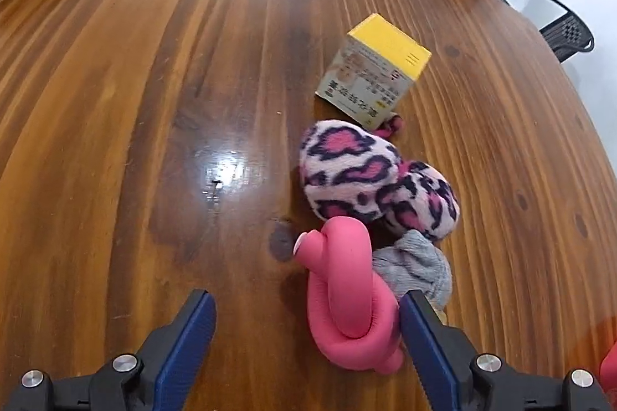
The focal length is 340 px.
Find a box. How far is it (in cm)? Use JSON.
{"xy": [376, 65], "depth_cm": 17.3}
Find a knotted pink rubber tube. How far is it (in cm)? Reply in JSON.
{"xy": [351, 307], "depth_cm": 11.3}
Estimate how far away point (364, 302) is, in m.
0.11
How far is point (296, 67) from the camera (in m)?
0.21
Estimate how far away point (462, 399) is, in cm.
6.6
